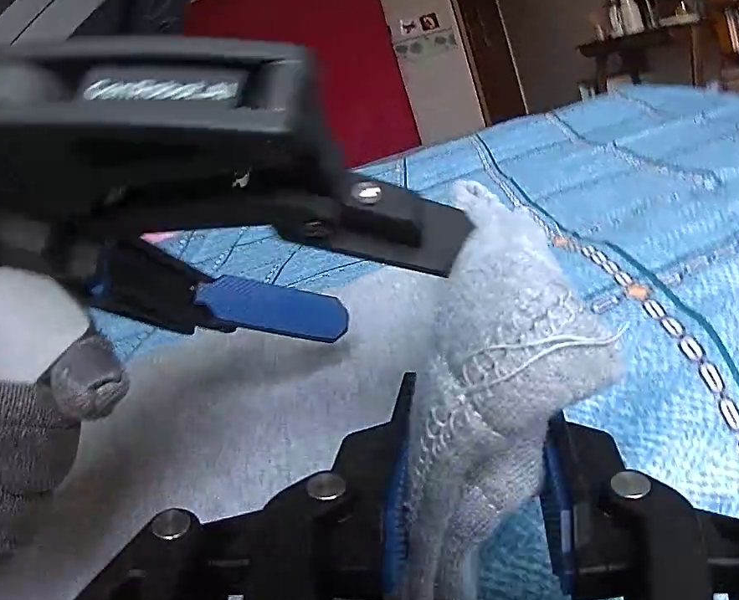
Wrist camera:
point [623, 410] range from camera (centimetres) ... 16.9
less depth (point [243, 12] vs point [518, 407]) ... point [518, 407]
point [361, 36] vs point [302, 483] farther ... point [361, 36]
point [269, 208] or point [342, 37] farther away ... point [342, 37]
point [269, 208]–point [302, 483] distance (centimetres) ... 5.3
